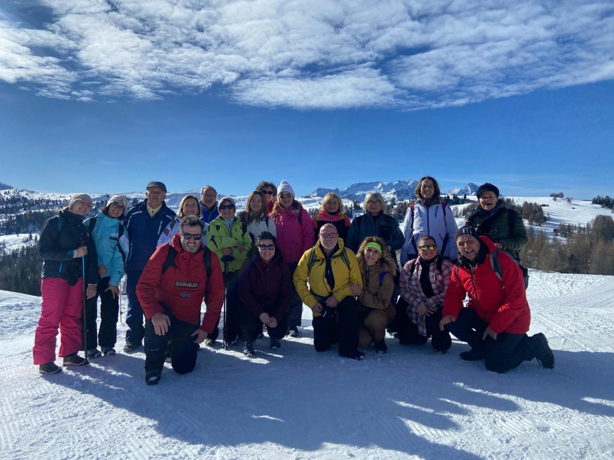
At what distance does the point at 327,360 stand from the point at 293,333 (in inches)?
57.7

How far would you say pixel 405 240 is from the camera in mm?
6188

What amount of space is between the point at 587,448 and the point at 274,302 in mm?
3872

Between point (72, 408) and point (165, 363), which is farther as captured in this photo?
point (165, 363)

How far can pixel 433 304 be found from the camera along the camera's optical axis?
5230 mm

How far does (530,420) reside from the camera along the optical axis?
11.1ft

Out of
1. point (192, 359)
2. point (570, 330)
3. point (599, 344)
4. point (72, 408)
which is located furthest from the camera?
point (570, 330)

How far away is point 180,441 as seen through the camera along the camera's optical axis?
10.3ft

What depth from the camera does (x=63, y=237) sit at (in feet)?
15.9

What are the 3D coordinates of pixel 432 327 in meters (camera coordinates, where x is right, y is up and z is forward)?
(1.93, -1.50, 5.25)

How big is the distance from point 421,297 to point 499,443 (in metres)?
2.46

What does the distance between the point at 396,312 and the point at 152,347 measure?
370 cm

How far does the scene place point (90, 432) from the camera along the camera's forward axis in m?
3.32

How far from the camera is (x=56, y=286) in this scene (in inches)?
187

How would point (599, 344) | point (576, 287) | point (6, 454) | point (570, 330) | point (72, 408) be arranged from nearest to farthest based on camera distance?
point (6, 454) < point (72, 408) < point (599, 344) < point (570, 330) < point (576, 287)

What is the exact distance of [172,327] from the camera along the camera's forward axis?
4512mm

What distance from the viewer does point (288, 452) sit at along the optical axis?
2.98 meters

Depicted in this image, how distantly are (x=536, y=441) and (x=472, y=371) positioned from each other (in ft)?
4.89

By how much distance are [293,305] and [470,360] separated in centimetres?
293

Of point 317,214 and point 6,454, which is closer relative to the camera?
point 6,454

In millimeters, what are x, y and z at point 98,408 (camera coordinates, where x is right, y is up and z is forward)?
(-2284, -1956, 3746)

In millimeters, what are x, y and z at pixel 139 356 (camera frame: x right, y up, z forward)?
(-2529, -1904, 5172)

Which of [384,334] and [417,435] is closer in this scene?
[417,435]
